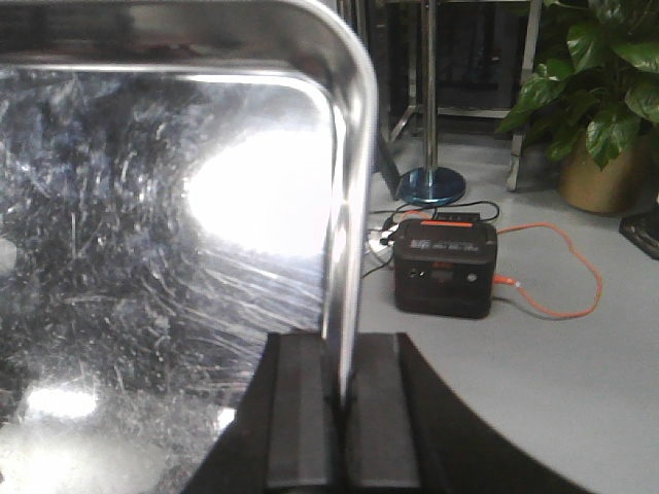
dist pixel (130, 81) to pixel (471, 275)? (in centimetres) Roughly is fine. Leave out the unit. 144
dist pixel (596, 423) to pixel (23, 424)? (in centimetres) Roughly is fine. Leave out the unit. 138
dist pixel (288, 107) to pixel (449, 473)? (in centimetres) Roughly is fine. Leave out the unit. 12
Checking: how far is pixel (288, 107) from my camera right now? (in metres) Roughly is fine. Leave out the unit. 0.16
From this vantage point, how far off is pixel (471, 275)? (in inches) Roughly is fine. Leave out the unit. 60
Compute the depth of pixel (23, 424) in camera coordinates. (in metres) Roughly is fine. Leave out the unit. 0.18
